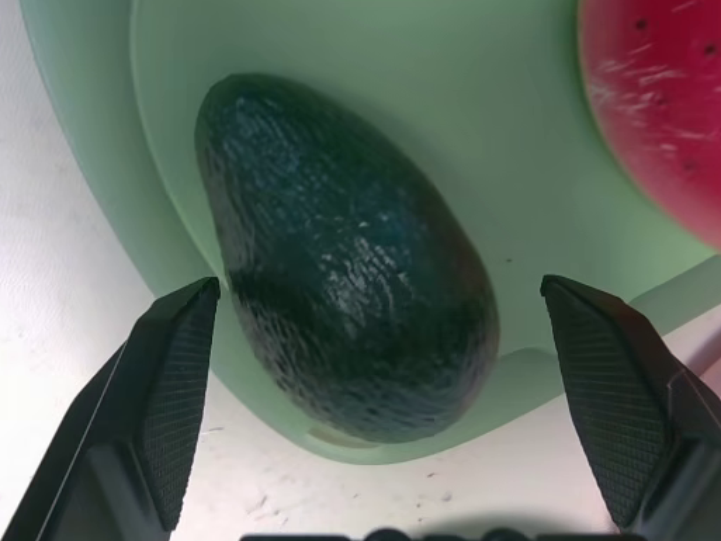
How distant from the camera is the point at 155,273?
16.2 cm

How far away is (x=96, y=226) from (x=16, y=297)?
31 millimetres

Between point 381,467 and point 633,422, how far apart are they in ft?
0.398

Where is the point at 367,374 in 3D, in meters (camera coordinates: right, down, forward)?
(0.001, 0.021, 0.113)

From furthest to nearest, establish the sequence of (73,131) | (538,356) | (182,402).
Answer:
(538,356)
(73,131)
(182,402)

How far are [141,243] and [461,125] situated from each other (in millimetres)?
101

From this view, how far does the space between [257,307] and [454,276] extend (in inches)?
1.70

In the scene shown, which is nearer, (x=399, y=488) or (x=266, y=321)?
(x=266, y=321)

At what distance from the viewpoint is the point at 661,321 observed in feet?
0.675

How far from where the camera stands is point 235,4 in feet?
0.471

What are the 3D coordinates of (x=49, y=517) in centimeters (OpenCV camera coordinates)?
(-3.8, 3.0, 6.6)

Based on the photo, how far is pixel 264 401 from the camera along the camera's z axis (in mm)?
179

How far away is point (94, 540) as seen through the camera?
0.245ft

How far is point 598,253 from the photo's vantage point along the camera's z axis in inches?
7.53

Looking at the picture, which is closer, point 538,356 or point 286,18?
point 286,18

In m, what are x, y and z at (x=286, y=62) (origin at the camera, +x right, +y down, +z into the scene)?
(-0.021, -0.057, 0.150)

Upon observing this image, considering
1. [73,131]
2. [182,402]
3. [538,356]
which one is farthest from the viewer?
[538,356]

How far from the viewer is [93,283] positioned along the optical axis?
0.158 meters

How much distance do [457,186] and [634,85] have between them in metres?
0.054

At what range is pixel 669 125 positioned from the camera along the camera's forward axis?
145 millimetres

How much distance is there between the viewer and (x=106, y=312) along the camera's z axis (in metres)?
0.162

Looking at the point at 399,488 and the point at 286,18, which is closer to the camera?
the point at 286,18
